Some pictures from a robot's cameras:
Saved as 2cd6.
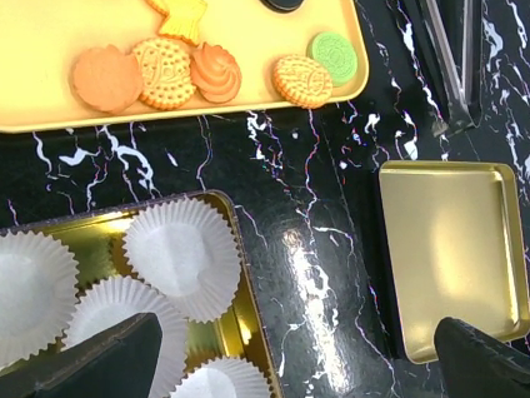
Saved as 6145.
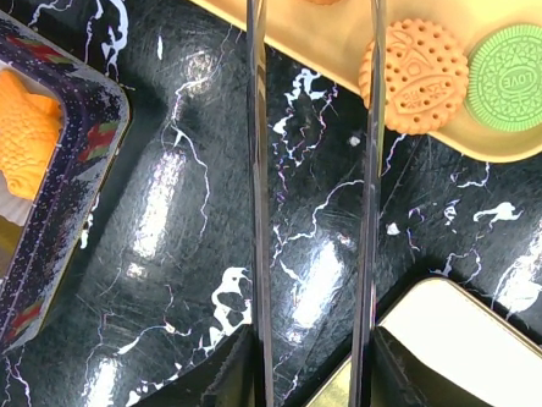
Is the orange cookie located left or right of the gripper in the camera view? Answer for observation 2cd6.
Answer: Left
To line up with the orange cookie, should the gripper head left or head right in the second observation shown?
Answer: Right
